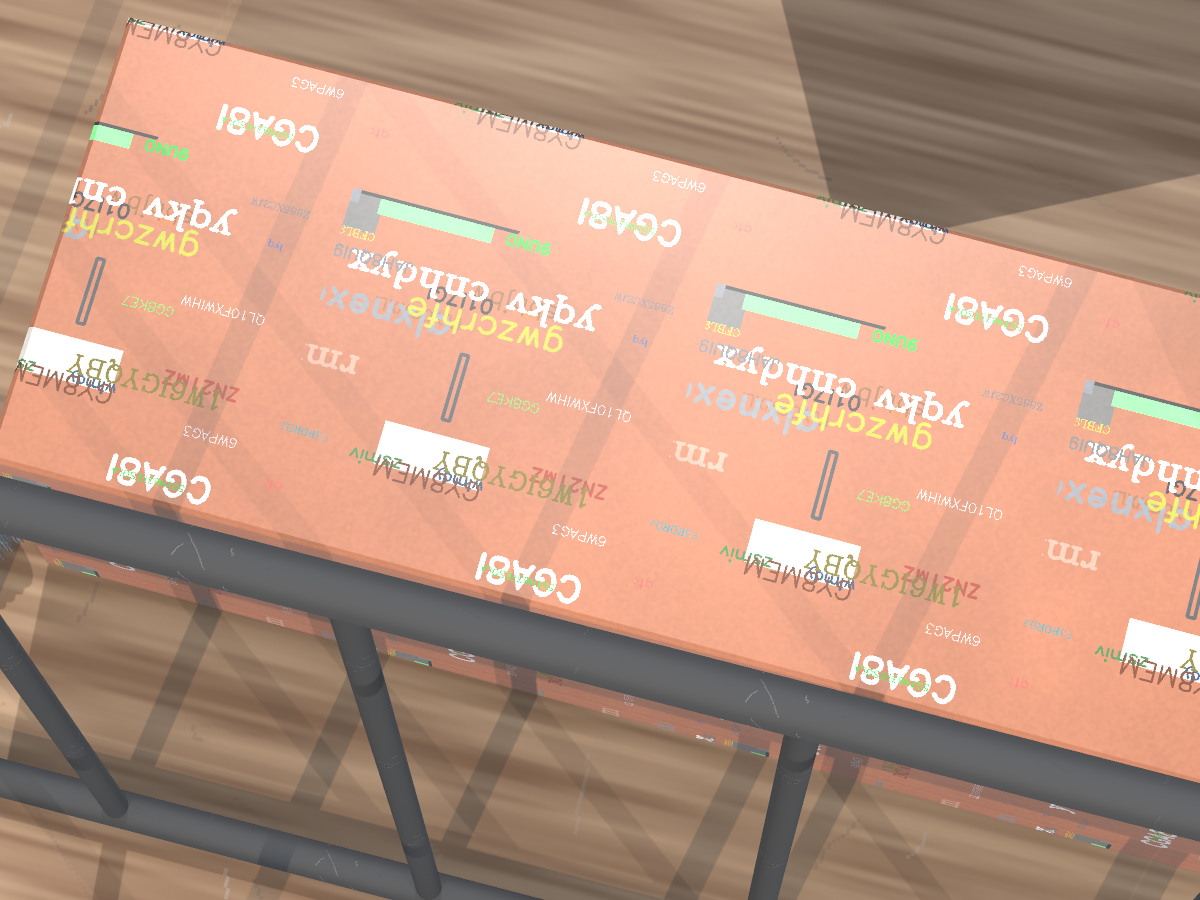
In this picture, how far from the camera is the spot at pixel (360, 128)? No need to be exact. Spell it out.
sixty centimetres
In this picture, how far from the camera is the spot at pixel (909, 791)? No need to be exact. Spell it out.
sixty-four centimetres
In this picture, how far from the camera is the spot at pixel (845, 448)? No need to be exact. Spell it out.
fifty-eight centimetres
